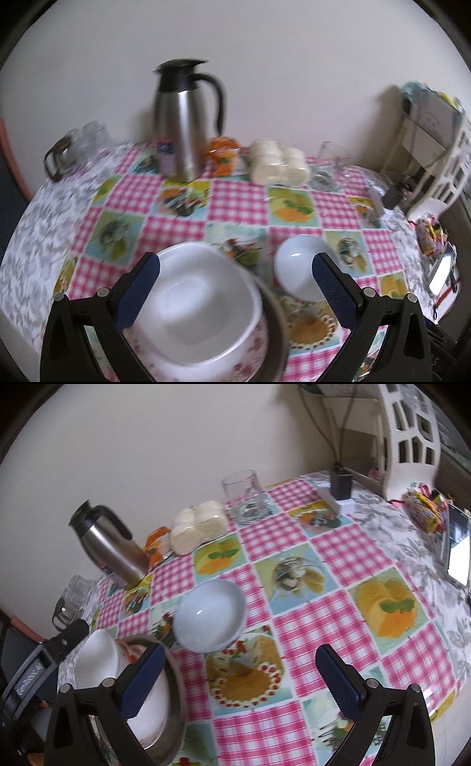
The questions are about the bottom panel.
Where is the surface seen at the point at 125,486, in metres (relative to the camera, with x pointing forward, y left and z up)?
(0.409, 0.353, 0.326)

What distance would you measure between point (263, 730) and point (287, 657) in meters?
0.106

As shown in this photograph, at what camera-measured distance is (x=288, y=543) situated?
334 millimetres

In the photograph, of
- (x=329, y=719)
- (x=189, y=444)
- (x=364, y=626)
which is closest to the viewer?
(x=329, y=719)

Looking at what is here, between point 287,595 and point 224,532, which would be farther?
point 224,532

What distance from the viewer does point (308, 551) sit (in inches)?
12.24

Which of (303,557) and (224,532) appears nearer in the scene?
(303,557)

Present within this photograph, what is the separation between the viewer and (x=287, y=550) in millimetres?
327

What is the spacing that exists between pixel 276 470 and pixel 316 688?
23.59 inches

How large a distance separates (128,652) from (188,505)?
48.3 cm

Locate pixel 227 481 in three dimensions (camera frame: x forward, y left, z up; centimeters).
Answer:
(36.6, 2.8, 25.8)

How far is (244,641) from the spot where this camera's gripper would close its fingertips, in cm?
14.0

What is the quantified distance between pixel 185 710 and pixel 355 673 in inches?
7.41

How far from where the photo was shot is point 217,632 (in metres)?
0.273

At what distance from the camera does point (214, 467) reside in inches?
17.75

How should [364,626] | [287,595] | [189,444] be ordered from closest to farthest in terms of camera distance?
[364,626] < [287,595] < [189,444]

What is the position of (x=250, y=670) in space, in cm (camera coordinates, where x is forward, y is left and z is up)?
(23.5, -1.7, -11.0)

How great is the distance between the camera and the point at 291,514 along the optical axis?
0.386m

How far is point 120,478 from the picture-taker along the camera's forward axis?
1.262ft

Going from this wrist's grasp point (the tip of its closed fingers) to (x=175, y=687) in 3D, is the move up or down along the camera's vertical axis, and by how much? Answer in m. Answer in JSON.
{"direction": "down", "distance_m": 0.086}

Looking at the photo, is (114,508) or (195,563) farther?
(114,508)

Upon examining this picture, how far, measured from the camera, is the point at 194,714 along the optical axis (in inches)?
8.65

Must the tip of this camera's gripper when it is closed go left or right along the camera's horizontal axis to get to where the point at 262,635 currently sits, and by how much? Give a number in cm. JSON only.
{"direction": "right", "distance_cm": 3.4}

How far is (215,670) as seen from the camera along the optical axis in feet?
0.826

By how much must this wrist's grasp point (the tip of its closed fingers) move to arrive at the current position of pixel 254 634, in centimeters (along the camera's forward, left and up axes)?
(13.5, -2.2, -2.8)

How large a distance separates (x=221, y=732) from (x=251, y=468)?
64.7 centimetres

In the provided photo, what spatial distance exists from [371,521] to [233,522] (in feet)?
1.108
